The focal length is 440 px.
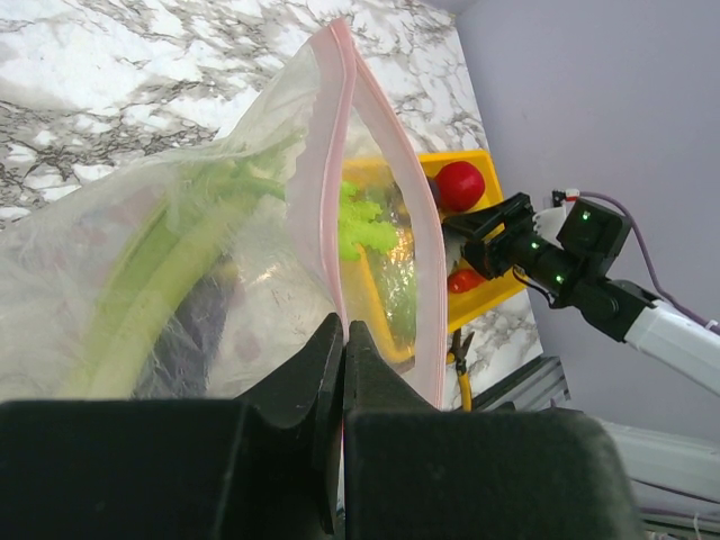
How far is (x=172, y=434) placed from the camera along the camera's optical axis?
0.103 feet

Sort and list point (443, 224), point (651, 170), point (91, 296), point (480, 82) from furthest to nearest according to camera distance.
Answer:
point (480, 82), point (651, 170), point (443, 224), point (91, 296)

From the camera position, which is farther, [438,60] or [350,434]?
[438,60]

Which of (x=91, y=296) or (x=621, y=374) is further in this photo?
(x=621, y=374)

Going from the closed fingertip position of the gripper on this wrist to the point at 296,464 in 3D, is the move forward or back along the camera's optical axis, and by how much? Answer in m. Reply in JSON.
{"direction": "back", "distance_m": 0.097}

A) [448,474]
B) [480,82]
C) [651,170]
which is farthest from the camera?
[480,82]

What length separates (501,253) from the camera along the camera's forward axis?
24.21 inches

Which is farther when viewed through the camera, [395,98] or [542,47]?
[542,47]

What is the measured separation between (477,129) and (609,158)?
0.803 feet

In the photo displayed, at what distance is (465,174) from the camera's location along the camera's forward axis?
2.224ft

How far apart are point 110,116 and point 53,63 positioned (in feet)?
0.191

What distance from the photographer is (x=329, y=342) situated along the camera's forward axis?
0.379ft

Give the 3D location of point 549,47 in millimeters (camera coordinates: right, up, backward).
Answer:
(346, 422, -809)

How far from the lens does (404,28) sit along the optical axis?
2.522 ft

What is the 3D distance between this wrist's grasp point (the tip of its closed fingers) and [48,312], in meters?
0.192

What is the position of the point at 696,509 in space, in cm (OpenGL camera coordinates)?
(54.7, -38.2, -71.5)

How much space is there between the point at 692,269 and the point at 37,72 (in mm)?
900

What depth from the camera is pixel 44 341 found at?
23.8cm

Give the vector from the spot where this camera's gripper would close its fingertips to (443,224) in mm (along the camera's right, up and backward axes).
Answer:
(129, 96, -521)

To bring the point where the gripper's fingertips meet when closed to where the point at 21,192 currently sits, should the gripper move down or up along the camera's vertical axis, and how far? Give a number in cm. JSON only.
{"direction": "up", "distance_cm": 8.5}

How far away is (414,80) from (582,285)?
0.458 metres

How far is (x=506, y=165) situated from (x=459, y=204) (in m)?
0.280

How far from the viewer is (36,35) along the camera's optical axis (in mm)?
381

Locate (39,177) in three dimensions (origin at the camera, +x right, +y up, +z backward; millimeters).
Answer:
(-269, 82, -362)

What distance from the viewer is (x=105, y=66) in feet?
1.360

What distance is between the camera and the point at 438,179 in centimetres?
69.1

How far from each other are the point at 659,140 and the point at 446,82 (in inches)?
14.82
